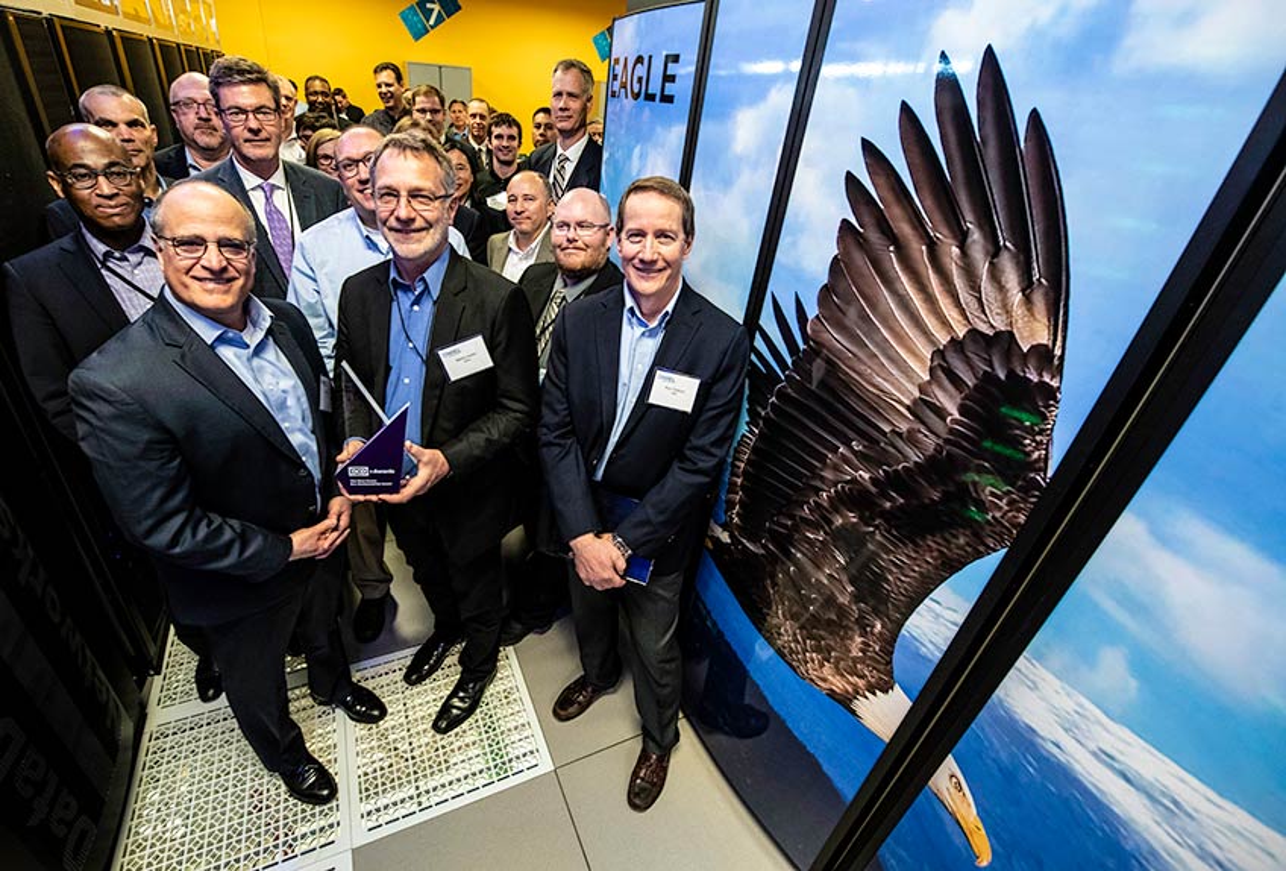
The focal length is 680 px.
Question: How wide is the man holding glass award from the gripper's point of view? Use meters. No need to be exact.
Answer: Best guess: 0.5 m.

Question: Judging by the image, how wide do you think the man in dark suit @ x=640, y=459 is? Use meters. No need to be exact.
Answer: About 0.5 m.

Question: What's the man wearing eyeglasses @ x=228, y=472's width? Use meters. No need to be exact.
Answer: 0.5 m, roughly.

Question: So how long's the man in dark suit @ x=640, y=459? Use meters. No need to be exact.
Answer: Probably 1.7 m.

